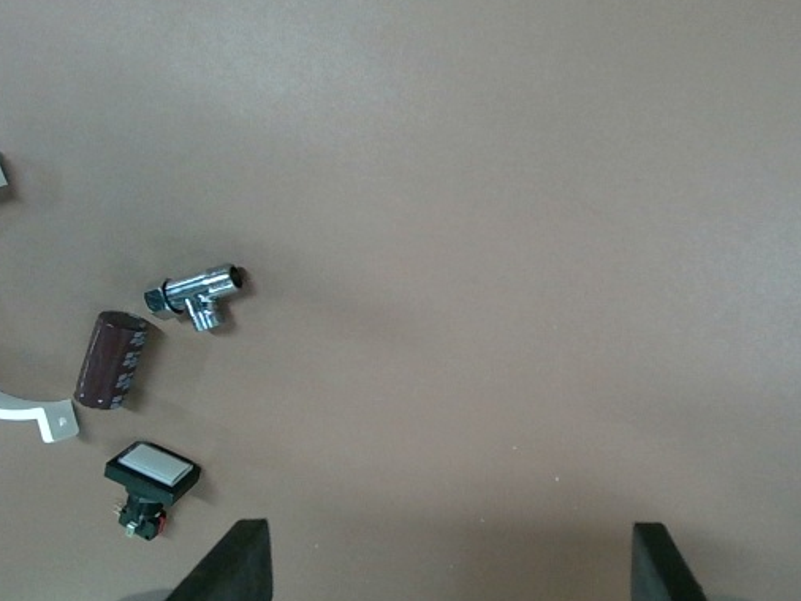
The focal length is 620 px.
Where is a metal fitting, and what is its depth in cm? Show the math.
Location: (201, 294)
Endpoints: (154, 314), (235, 293)
Apparent size = √((235 − 154)² + (314 − 293)²) = 84 px
True size ≈ 5.4 cm
Depth = focal length × true size / apparent size = 620 × 5.4 / 84 = 39.9 cm
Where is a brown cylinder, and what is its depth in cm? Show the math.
Location: (111, 361)
Endpoints: (97, 409), (129, 313)
Apparent size = √((129 − 97)² + (409 − 313)²) = 101 px
True size ≈ 6.6 cm
Depth = focal length × true size / apparent size = 620 × 6.6 / 101 = 40.5 cm
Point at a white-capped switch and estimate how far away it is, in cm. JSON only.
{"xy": [151, 470], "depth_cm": 40.4}
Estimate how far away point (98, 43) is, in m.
0.388
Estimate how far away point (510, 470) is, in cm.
41.5
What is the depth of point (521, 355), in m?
0.402
